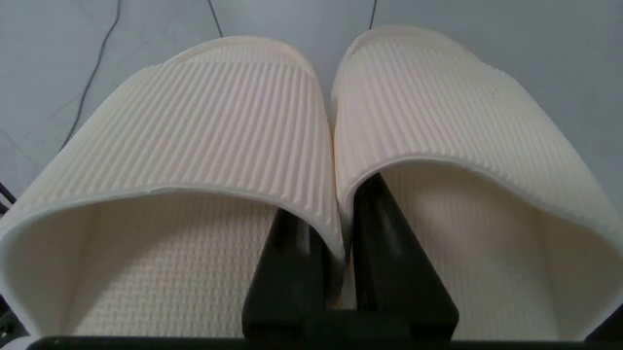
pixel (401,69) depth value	12.7 cm.
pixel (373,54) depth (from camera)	14.0 cm.
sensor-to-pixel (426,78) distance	12.2 cm.
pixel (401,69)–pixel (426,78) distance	1.1 cm.
